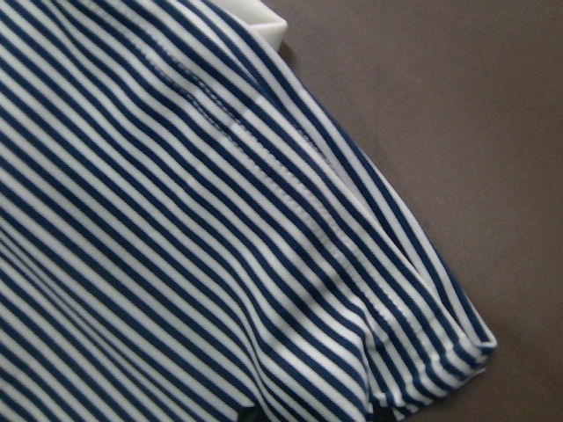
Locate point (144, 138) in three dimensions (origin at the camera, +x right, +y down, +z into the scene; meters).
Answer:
(-0.050, -0.026, 0.147)

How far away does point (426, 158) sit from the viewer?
153 millimetres

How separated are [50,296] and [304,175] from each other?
4.02 inches

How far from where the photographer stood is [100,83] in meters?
0.148

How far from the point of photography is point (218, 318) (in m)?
0.147

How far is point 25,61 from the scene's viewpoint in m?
0.149

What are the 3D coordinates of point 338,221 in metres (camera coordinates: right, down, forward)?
(0.020, 0.004, 0.144)

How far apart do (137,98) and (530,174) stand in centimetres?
14.7

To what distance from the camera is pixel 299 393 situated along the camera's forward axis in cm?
13.8

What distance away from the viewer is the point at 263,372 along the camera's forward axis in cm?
14.2

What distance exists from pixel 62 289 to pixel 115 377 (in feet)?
0.122

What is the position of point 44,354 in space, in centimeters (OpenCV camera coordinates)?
(-8.6, 5.2, 14.6)

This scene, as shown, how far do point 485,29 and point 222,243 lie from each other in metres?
0.129

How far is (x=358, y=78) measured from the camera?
0.154 metres

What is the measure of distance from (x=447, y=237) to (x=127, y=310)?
0.391 ft

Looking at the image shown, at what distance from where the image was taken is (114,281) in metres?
0.145

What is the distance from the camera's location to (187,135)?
14.5cm

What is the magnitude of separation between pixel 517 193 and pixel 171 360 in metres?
0.141
